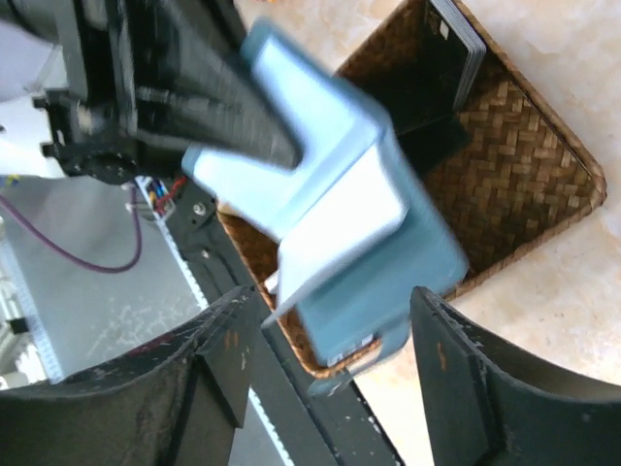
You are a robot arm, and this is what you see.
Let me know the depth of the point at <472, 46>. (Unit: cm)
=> 26.6 centimeters
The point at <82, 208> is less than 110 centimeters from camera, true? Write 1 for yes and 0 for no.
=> 1
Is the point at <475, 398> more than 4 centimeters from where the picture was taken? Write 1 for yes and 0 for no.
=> 1
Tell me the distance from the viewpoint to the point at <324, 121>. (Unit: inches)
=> 7.8 inches
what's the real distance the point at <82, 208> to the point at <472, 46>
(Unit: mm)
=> 593 millimeters
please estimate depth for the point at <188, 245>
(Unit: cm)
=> 52.5 centimeters
